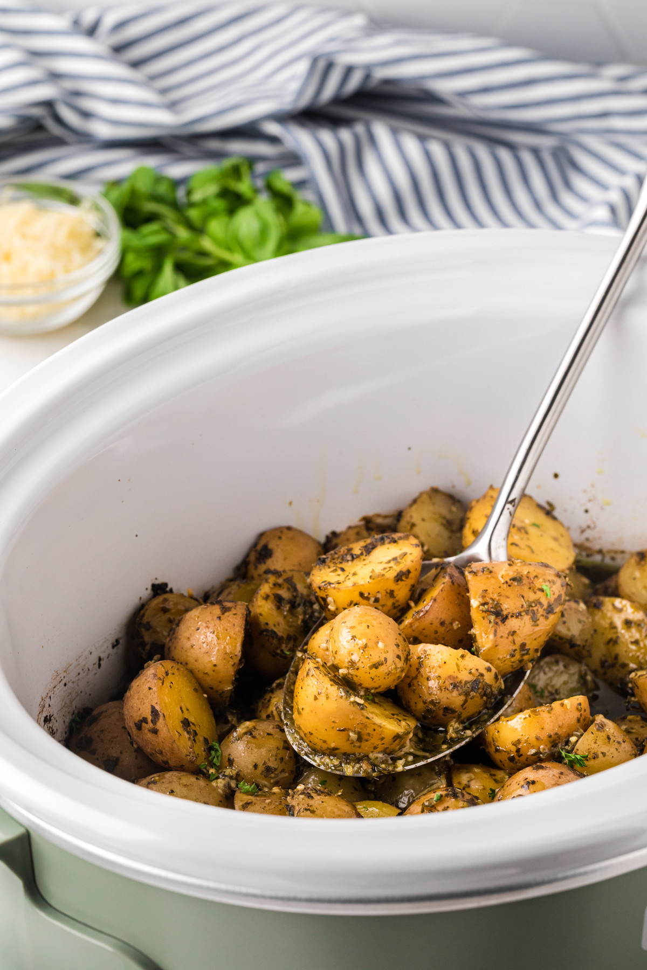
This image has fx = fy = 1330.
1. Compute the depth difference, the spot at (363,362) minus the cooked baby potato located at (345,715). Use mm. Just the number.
100
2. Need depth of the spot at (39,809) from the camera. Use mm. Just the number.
369
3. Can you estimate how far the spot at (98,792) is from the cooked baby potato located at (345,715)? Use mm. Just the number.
107
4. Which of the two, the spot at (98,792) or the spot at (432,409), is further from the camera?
spot at (432,409)
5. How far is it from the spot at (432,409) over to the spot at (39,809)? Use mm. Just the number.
268
